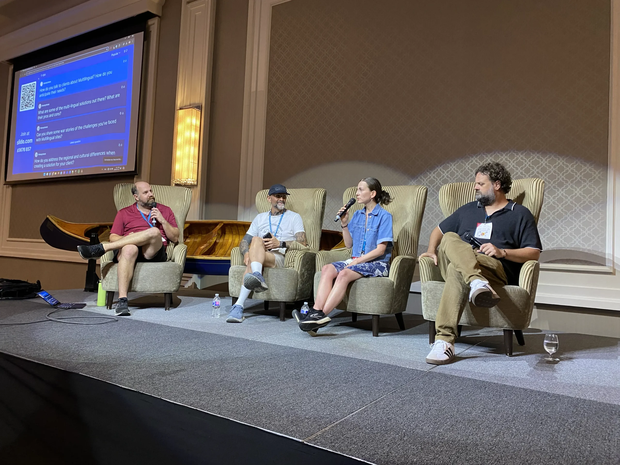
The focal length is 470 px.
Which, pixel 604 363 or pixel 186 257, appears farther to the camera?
pixel 186 257

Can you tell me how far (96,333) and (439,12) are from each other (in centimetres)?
353

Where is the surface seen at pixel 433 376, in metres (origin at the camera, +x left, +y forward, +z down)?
(-0.48, 1.81, 0.56)

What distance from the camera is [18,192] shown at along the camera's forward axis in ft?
23.4

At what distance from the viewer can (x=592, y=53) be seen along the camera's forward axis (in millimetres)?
3275

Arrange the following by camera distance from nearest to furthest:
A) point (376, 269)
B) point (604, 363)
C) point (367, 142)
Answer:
point (604, 363) → point (376, 269) → point (367, 142)

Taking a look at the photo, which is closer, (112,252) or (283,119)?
(112,252)

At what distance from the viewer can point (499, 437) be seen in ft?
3.85

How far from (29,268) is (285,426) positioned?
6.87m

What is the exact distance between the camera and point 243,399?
1.43 metres

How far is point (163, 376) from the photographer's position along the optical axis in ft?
5.44

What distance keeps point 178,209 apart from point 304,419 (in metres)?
2.92

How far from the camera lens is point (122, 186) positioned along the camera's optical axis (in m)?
4.05

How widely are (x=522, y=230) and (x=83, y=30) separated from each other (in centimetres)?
629

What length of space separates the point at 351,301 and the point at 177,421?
1.61 m

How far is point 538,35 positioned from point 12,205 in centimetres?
739

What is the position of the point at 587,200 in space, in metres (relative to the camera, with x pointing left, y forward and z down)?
(-1.94, 3.26, -0.22)

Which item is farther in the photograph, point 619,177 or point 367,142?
point 367,142

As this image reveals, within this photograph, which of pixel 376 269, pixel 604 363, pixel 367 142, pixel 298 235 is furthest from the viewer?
pixel 367 142

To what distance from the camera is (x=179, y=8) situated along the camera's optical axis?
5.52 m

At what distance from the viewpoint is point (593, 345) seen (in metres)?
2.67

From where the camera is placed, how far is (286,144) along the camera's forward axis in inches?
185

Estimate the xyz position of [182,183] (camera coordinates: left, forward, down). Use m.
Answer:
(1.42, 5.16, -0.55)
